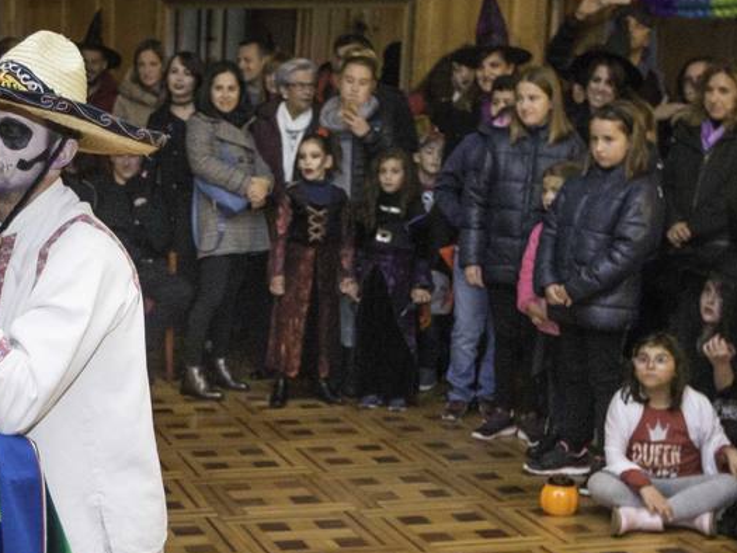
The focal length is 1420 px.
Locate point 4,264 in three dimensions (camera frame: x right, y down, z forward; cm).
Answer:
(-63, -2, 242)

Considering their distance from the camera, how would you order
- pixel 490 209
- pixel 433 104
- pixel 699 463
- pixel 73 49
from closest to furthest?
1. pixel 73 49
2. pixel 699 463
3. pixel 490 209
4. pixel 433 104

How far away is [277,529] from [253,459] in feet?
2.91

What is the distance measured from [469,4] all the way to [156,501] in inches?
250

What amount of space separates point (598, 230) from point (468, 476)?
1.06 metres

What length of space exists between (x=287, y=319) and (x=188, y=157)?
0.87m

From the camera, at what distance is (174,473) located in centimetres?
534

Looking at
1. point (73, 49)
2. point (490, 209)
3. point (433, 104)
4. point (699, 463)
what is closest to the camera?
point (73, 49)

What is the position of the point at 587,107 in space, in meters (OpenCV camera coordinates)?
(0.95, -0.74, 6.53)

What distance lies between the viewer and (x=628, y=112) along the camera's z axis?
17.9 feet

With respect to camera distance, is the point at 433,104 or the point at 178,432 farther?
the point at 433,104

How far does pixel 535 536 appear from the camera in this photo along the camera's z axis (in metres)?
4.89

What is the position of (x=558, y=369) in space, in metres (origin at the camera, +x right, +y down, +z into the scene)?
(0.74, 0.37, 5.72)

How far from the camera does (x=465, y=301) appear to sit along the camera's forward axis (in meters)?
6.44

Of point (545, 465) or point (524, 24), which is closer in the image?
point (545, 465)

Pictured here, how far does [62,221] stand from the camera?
7.93 ft

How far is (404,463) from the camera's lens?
18.7 ft

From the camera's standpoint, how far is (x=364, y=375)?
261 inches

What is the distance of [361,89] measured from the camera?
644cm

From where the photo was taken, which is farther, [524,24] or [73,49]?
[524,24]

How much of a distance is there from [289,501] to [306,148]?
1.88m

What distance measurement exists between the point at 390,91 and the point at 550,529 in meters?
2.49

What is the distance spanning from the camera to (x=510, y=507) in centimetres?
521
